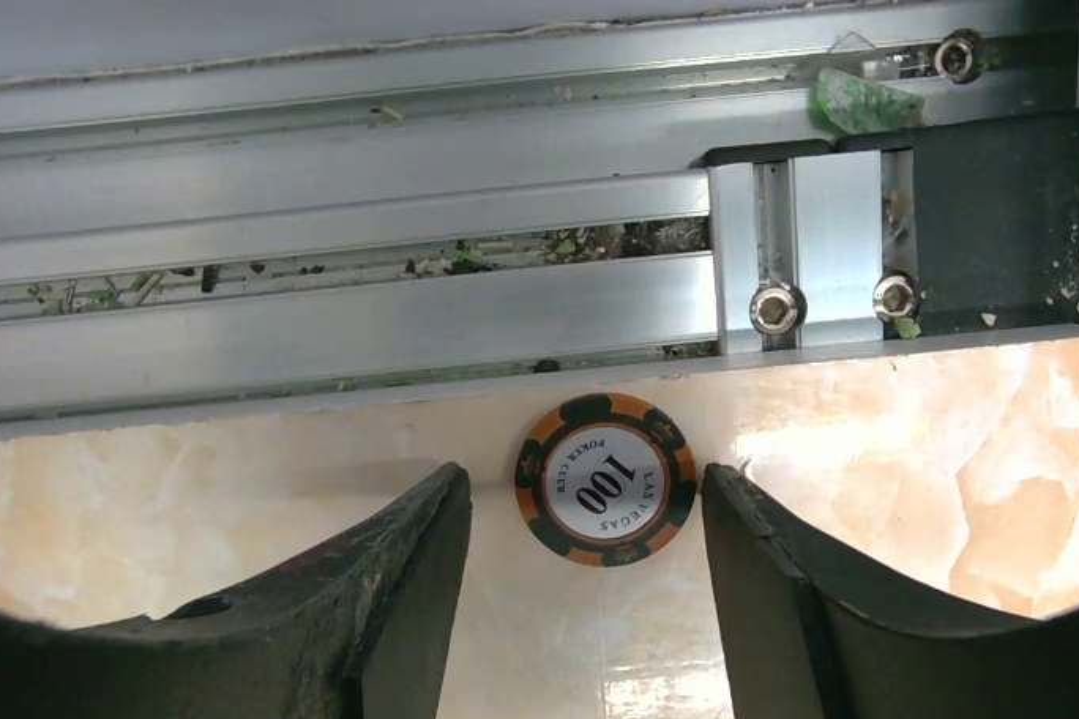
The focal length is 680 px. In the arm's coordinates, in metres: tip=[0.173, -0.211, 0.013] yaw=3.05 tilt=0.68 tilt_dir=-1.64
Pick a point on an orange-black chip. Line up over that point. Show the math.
Orange-black chip: at (604, 469)
Where the gripper would land: (590, 472)
Gap right in the image ~ 0.003 m
Gap up in the image ~ 0.001 m
Image right, in the arm's axes = (cos(yaw), sin(yaw)) = (cos(3.05), sin(3.05)) = (-0.996, 0.091)
Image up, in the arm's axes = (-sin(yaw), cos(yaw)) = (-0.091, -0.996)
Move = gap right * image right + gap up * image up = 0.003 * (-0.996, 0.091) + 0.001 * (-0.091, -0.996) = (-0.003, -0.001) m
Target = tip + move = (0.173, -0.211) + (-0.003, -0.001) = (0.170, -0.212) m
Distance to move = sqrt((-0.003)**2 + (-0.001)**2) = 0.003 m
Lined up before the move (within 0.02 m)? 0.003 < 0.02, so yes
